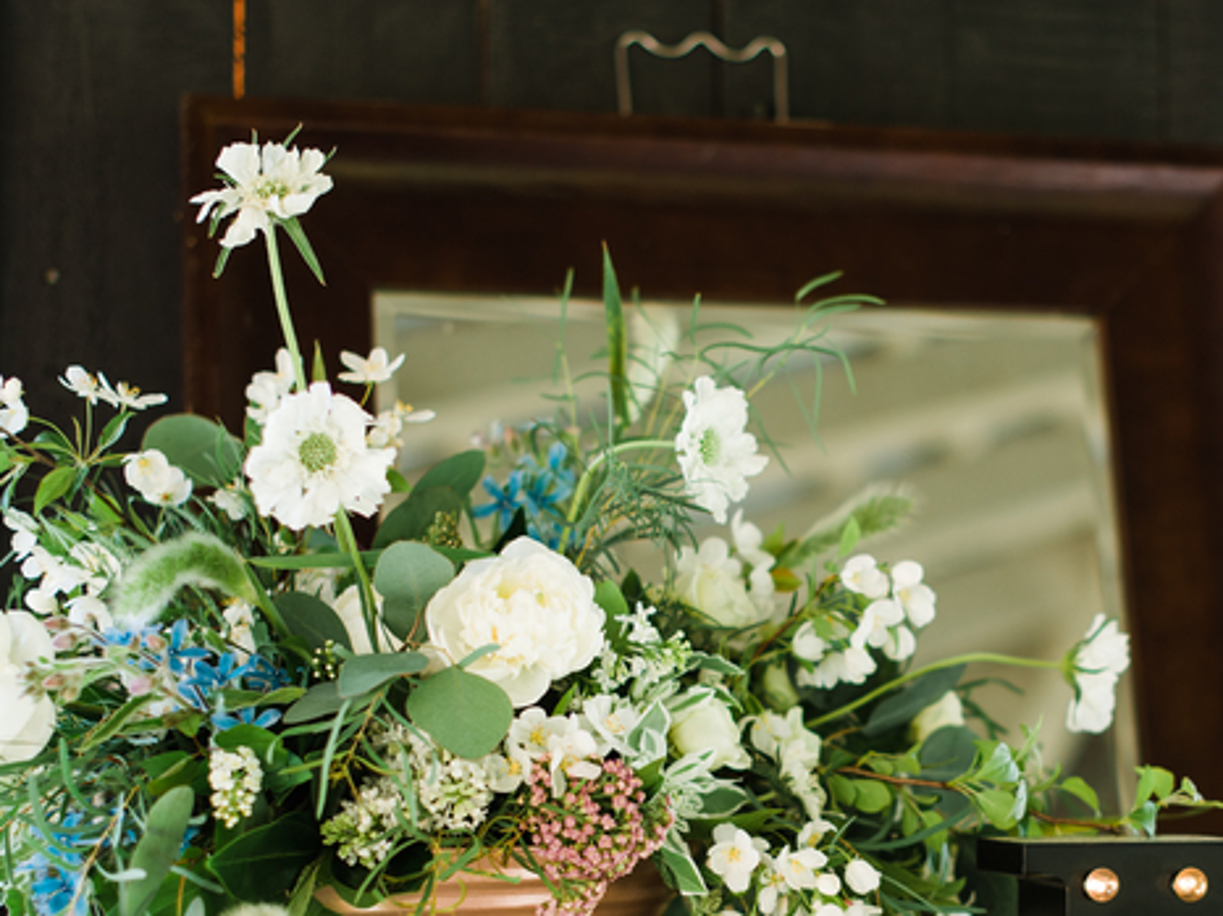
Is it the floral arrangement at [389, 712] or the mirror glass at [841, 444] that's closer to the camera?
A. the mirror glass B. the floral arrangement
B

Can you tell how far the wooden framed mirror at [909, 258] is from the camera?
A. 2.9 metres B. 1.5 metres
B

